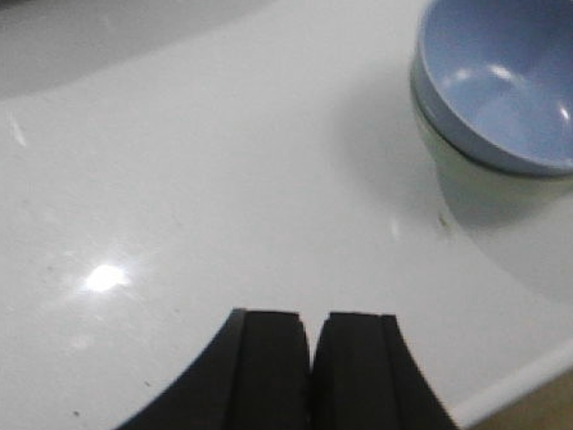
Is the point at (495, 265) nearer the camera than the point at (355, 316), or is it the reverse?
The point at (355, 316) is closer.

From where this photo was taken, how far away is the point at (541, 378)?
Approximately 32.9 cm.

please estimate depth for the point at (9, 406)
The camera is 33.4 cm from the point at (9, 406).

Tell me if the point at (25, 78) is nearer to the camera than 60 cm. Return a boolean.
True

